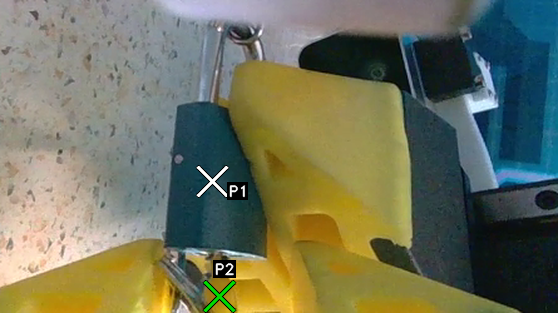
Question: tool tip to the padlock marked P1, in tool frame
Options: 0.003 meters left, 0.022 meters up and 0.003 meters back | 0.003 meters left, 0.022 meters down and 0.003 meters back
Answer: 0.003 meters left, 0.022 meters up and 0.003 meters back

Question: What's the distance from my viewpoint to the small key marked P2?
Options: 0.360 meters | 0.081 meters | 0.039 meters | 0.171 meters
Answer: 0.081 meters

